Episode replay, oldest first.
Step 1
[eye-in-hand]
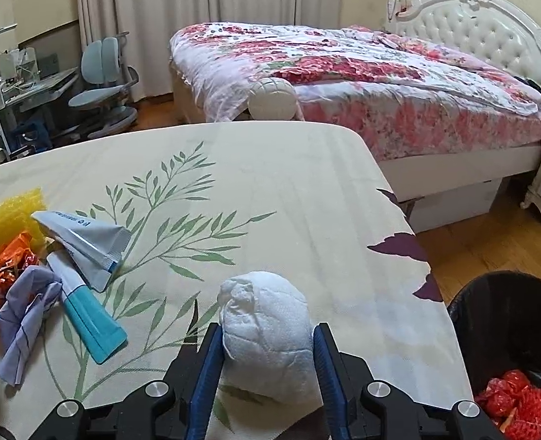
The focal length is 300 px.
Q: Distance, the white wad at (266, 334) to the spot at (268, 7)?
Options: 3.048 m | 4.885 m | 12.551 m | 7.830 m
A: 3.048 m
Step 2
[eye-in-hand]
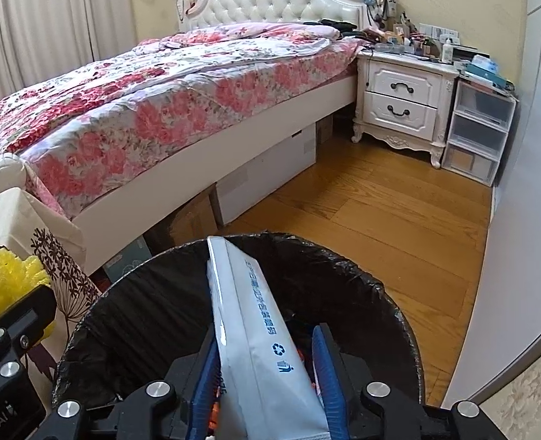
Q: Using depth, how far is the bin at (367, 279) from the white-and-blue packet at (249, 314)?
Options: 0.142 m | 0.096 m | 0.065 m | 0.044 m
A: 0.142 m
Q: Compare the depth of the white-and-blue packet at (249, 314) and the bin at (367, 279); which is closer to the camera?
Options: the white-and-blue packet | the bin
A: the white-and-blue packet
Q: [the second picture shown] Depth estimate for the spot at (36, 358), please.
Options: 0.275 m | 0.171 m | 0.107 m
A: 0.171 m
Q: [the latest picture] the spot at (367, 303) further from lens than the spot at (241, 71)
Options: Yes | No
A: No
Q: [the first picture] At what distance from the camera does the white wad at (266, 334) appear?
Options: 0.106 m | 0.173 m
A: 0.106 m
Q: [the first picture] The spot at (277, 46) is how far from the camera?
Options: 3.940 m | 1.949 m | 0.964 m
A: 0.964 m
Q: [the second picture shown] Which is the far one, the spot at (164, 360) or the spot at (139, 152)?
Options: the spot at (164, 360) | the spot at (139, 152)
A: the spot at (139, 152)
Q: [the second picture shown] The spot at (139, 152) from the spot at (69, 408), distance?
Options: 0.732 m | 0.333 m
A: 0.732 m
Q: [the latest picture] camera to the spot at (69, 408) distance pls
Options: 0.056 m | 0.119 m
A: 0.056 m
